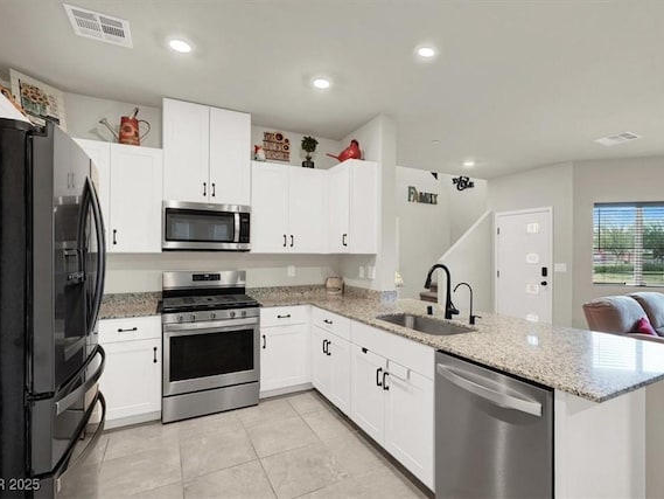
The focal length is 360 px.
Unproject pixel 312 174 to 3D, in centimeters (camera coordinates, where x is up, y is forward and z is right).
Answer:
(77, 372, -20)

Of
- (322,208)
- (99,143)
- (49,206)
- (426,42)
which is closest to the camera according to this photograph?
(49,206)

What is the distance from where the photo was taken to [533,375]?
53.0 inches

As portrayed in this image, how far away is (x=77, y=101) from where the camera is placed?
3.10m

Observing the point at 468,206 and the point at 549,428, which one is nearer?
the point at 549,428

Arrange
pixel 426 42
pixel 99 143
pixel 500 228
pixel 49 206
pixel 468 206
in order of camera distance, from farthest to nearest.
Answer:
pixel 468 206, pixel 500 228, pixel 99 143, pixel 426 42, pixel 49 206

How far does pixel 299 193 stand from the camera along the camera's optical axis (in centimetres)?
366

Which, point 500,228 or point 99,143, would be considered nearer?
point 99,143

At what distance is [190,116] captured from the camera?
10.4 feet

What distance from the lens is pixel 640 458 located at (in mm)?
1505

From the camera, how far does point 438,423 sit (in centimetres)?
183

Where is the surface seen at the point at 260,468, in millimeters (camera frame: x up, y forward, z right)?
(-1389, 2302, -449)

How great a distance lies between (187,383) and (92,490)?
0.89 metres

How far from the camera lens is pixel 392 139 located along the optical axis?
3440 millimetres

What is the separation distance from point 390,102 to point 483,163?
8.87 feet

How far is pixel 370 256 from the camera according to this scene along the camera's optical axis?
3525 mm

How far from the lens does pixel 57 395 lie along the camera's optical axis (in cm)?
131

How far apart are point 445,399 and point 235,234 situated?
2280 millimetres

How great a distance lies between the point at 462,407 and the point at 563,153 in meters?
4.32

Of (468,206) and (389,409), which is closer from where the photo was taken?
(389,409)

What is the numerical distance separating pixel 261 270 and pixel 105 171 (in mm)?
1613

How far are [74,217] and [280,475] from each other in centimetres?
183

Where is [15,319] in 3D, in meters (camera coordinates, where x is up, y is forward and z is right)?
(-0.23, 1.23, -1.04)
